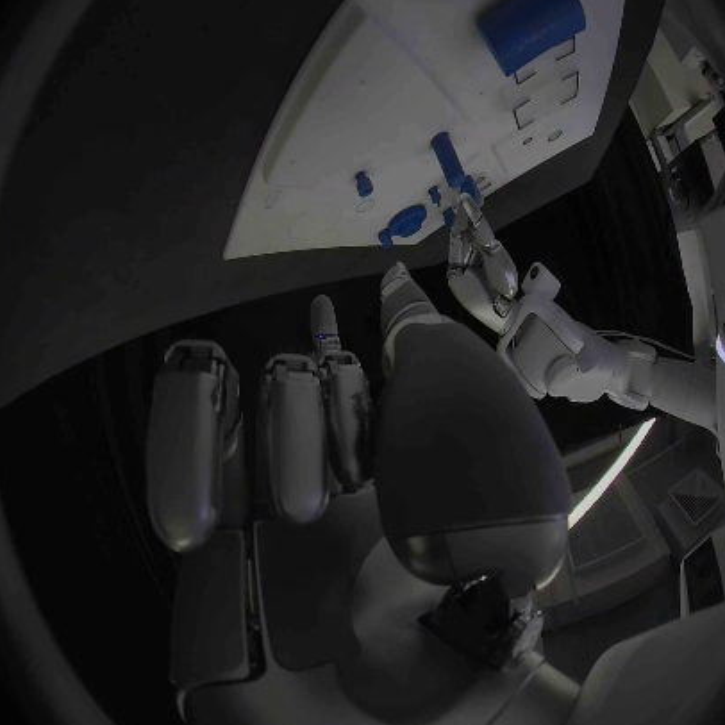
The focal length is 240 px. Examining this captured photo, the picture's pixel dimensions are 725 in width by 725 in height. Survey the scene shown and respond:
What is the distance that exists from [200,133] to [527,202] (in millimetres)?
663

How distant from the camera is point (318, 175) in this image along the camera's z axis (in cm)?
15.7

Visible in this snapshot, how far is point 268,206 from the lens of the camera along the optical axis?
18.4 cm

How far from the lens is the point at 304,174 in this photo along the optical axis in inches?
5.86

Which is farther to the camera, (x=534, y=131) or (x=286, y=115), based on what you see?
(x=534, y=131)

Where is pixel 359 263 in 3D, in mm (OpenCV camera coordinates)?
(-6, -157, 458)

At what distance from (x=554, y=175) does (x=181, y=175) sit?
23.78 inches

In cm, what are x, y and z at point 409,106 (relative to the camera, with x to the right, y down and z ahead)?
(3.0, -13.6, 12.1)

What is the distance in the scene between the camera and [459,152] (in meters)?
0.209

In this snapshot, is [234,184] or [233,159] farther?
[234,184]

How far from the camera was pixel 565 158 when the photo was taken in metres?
0.267

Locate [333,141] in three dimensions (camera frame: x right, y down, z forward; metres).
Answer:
(-0.021, -0.116, 0.131)

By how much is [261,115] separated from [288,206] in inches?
3.50

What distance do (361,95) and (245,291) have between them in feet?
0.956

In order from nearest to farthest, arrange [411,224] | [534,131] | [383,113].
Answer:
1. [383,113]
2. [534,131]
3. [411,224]

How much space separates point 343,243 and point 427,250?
0.318 meters

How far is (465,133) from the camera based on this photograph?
16.0cm

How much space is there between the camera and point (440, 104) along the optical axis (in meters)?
0.125

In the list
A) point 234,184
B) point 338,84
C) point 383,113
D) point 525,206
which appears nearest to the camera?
point 338,84

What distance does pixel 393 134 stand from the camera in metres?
0.144

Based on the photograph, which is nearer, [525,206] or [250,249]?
[250,249]

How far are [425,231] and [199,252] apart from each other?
0.384 meters

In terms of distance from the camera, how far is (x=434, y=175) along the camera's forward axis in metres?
0.243
